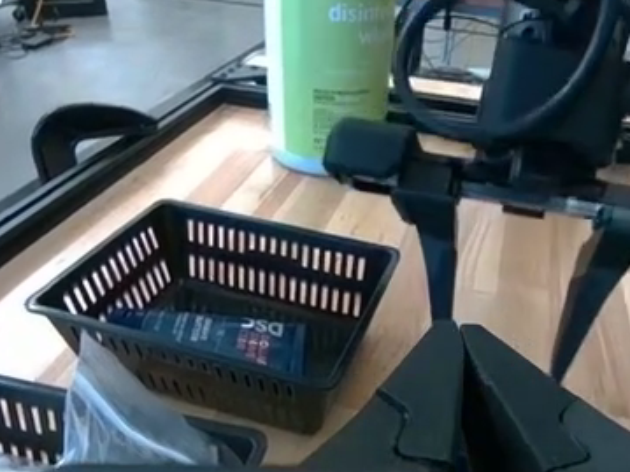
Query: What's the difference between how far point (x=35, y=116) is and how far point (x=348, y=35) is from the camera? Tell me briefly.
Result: Approximately 244.7 centimetres.
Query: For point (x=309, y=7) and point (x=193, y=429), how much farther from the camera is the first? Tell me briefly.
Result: Around 22.8 centimetres deeper.
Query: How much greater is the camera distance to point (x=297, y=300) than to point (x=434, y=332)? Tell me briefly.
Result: Just about 25.7 centimetres.
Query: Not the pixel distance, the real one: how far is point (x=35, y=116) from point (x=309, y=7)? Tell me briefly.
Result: It's about 279.2 centimetres.
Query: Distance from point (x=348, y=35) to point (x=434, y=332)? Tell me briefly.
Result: Best guess: 39.3 centimetres.
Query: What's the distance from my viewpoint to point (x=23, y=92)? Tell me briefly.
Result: About 315.8 centimetres.
